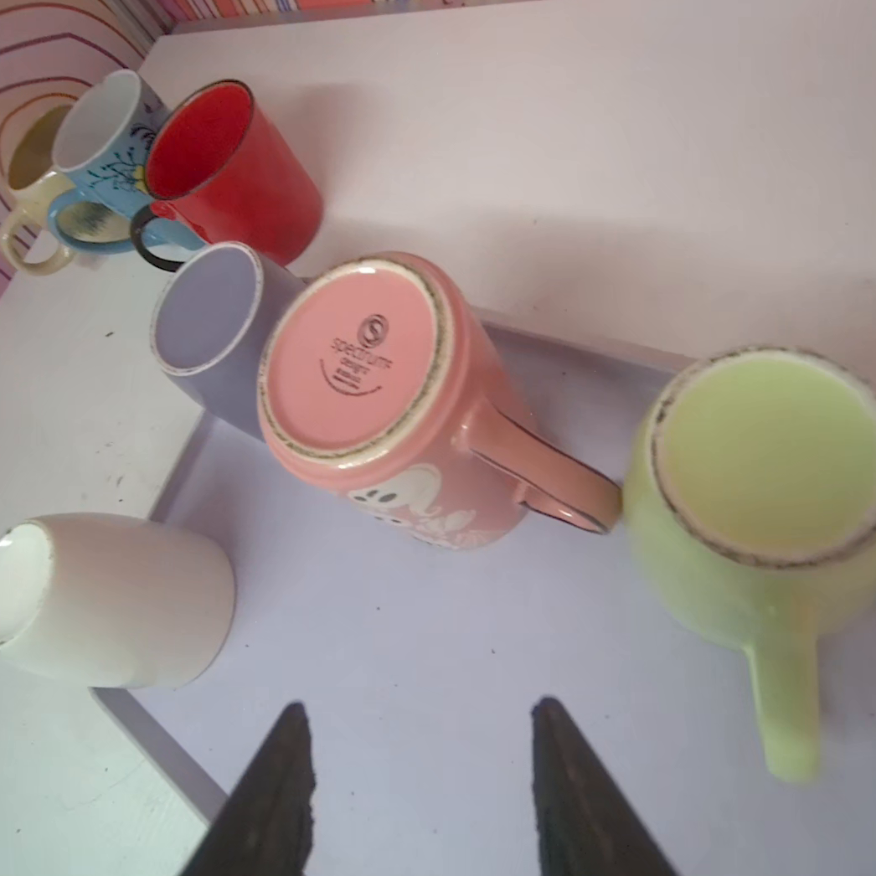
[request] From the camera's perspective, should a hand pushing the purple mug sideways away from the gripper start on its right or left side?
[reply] right
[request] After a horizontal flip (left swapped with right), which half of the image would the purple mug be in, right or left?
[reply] right
